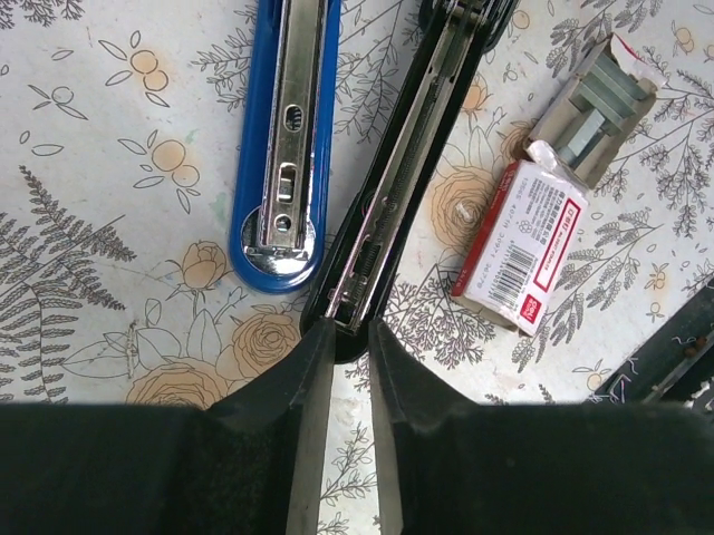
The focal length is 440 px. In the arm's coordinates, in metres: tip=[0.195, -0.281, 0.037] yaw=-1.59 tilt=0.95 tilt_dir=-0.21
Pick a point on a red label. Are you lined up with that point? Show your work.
Red label: at (531, 305)
Spot straight below the gripper: (340, 324)
Offset right in the image ≈ 0.081 m
Offset up in the image ≈ 0.007 m
Image right, in the arm's axes = (cos(yaw), sin(yaw)) = (cos(-1.59), sin(-1.59)) = (-0.019, -1.000)
Image up, in the arm's axes = (-sin(yaw), cos(yaw)) = (1.000, -0.019)
Move = offset right × image right + offset up × image up = 0.081 × (-0.019, -1.000) + 0.007 × (1.000, -0.019) = (0.005, -0.081) m
New position = tip + move = (0.195, -0.281) + (0.005, -0.081) = (0.200, -0.362) m
Length of the move = √(0.005² + (-0.081)²) = 0.081 m
Lined up (within 0.02 m)? 0.081 ≥ 0.02, so no
